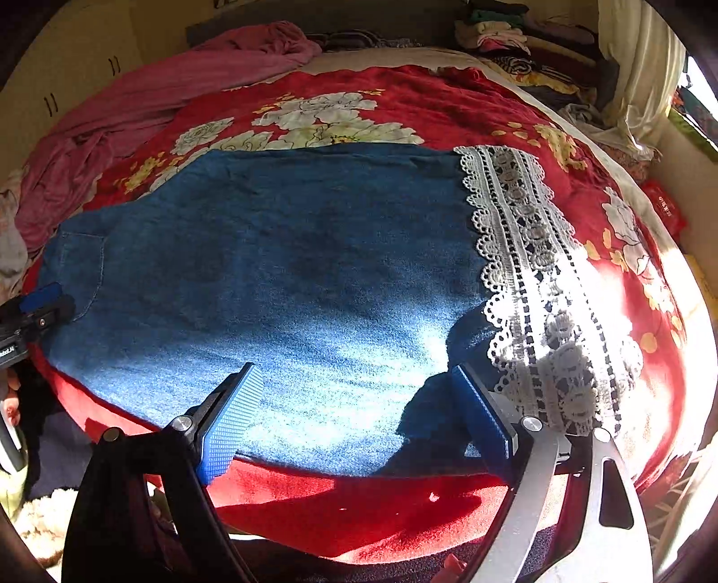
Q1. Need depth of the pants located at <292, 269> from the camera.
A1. Roughly 14.3 cm

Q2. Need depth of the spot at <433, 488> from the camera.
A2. Roughly 8.8 cm

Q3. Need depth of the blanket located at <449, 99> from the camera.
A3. Roughly 30.9 cm

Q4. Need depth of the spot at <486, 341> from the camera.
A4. Roughly 10.7 cm

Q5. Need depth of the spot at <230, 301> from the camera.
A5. Roughly 13.6 cm

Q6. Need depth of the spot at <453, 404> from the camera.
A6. Roughly 9.9 cm

